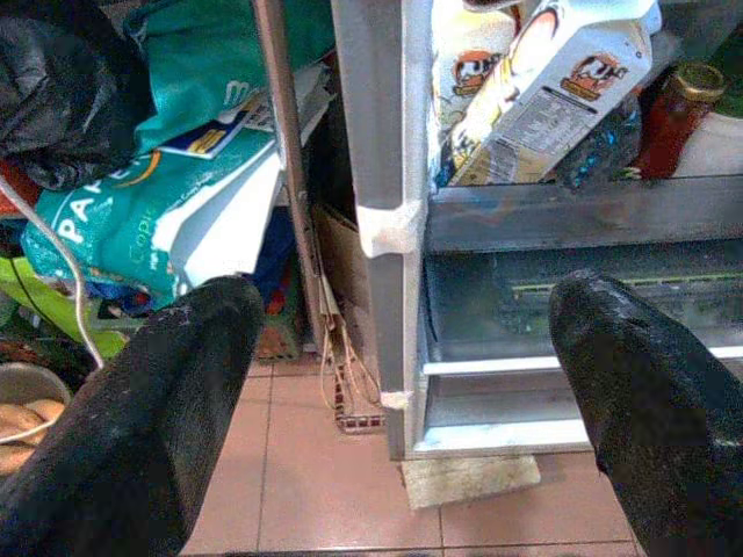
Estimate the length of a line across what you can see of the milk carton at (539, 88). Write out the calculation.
True span ≈ 9.0 cm
Edge pixels: (501, 60), (592, 126)
Apparent span = √((592 - 501)² + (126 - 60)²) = 112 px
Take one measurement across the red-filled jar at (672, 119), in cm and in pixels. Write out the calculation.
True span ≈ 3.8 cm
Edge pixels: (652, 107), (692, 132)
Apparent span = √((692 - 652)² + (132 - 107)²) = 47 px
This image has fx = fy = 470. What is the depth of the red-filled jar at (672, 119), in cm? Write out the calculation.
Depth = focal length · true span / apparent span = 470 · 3.8 / 47 = 38.0 cm
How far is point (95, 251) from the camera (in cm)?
44.8
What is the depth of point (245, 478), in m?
0.779
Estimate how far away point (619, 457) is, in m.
0.075
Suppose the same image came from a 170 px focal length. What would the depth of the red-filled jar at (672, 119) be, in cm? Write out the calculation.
Depth = focal length · true span / apparent span = 170 · 3.8 / 47 = 13.7 cm
